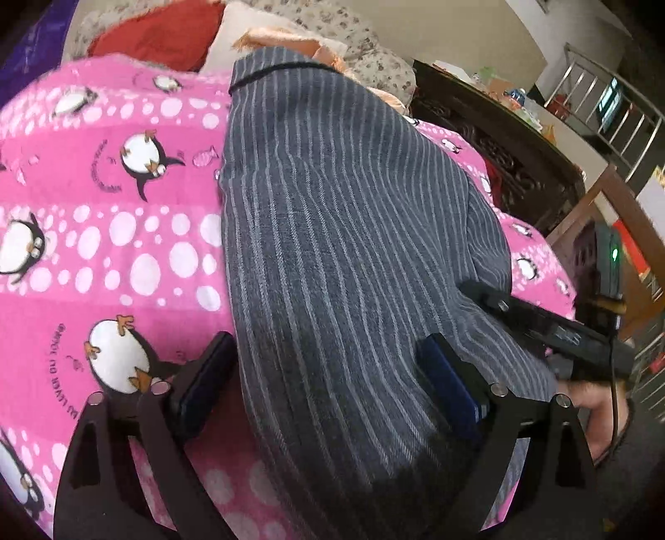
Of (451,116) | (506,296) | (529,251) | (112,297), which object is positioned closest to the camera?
(112,297)

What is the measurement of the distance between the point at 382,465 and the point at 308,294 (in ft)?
0.25

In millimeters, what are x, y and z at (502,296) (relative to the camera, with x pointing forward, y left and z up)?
(143, -116, -17)

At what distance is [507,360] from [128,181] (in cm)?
26.0

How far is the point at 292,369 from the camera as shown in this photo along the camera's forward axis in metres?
0.09

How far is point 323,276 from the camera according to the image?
0.371 feet

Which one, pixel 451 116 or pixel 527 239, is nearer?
pixel 527 239

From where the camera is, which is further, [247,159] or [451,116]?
[451,116]

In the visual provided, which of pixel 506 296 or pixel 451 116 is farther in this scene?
pixel 451 116

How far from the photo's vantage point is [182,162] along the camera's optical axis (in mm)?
147

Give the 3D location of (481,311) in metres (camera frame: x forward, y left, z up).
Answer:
(0.145, -0.099, -0.026)

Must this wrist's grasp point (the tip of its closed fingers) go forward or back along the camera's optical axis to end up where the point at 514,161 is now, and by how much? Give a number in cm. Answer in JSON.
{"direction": "forward", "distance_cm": 51.0}

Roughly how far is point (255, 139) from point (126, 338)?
5.63 inches

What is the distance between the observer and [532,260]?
1.066 ft

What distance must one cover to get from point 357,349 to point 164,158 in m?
0.17

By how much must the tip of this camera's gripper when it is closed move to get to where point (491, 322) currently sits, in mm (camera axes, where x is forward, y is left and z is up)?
(6, -102, 3)

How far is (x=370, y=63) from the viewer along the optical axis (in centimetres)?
68.6

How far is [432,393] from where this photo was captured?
95 mm

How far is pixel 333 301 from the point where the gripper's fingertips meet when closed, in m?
0.03

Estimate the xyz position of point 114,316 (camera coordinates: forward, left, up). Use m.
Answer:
(0.087, 0.101, -0.021)

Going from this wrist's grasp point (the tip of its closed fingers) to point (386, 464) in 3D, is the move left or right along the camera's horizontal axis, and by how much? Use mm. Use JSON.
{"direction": "right", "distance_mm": 21}

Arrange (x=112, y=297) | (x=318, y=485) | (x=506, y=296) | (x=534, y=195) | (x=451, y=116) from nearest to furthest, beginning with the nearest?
(x=318, y=485) → (x=112, y=297) → (x=506, y=296) → (x=534, y=195) → (x=451, y=116)

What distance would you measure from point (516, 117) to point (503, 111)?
63 millimetres

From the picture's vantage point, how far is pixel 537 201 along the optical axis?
0.59 m

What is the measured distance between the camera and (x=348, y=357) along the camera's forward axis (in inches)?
3.97

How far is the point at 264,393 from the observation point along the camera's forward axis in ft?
0.29

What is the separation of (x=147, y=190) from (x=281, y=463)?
168 millimetres
